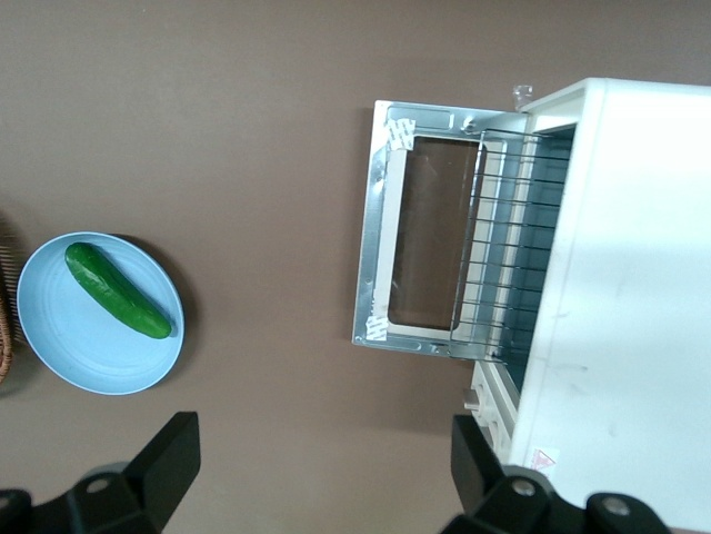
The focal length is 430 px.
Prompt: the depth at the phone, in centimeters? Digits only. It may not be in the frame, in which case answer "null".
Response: null

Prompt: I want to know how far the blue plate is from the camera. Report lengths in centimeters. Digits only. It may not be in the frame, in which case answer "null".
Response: 58.5

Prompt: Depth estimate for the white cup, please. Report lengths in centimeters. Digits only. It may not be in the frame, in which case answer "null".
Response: null

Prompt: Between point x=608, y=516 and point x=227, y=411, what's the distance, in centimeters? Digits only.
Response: 59.6

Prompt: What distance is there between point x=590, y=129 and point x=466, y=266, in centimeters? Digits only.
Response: 25.2

